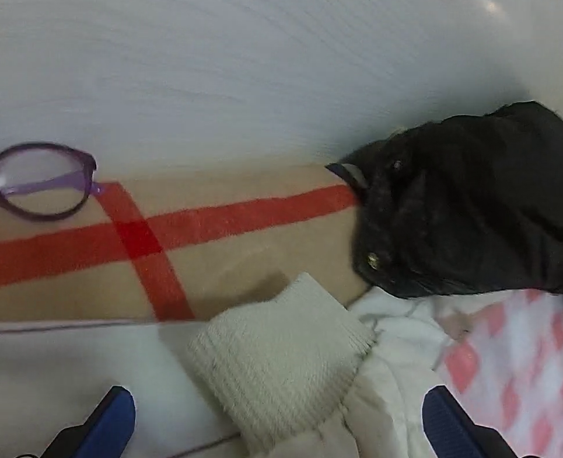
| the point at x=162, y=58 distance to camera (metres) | 0.151 |
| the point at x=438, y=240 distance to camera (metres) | 0.279 |
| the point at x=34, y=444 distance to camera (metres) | 0.081 |
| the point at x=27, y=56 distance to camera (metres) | 0.107 |
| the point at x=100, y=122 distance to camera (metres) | 0.159 |
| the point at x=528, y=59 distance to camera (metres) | 0.313 |
